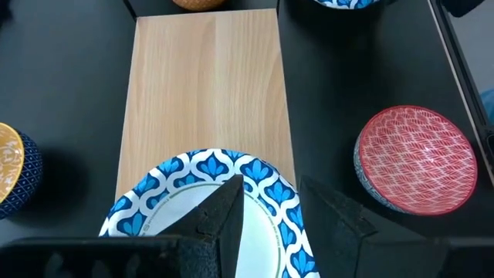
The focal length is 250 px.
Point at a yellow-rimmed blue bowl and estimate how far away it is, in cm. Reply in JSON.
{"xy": [21, 164], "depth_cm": 27.0}
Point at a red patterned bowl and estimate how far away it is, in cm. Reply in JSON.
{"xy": [415, 162], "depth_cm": 30.5}
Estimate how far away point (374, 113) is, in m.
0.337
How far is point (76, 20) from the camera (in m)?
0.395
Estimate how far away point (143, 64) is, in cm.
32.0
